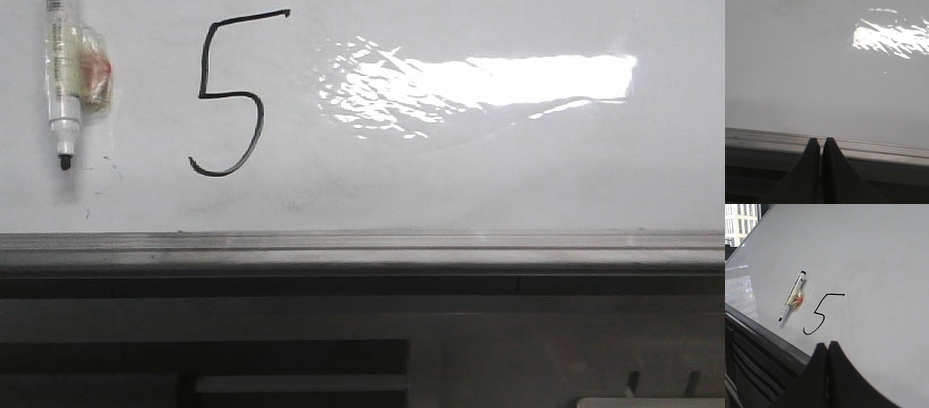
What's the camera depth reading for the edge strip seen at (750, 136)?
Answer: approx. 21.0 cm
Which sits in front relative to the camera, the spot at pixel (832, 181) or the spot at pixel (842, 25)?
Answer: the spot at pixel (832, 181)
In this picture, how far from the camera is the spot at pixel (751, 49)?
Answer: approx. 22.0 cm
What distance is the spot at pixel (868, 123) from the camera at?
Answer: approx. 21.5 cm
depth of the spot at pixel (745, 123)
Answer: approx. 21.2 cm
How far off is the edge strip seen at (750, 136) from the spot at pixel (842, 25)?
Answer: approx. 15.0 cm
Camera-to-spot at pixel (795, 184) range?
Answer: approx. 7.2 cm
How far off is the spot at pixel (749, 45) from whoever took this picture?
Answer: approx. 22.0 cm
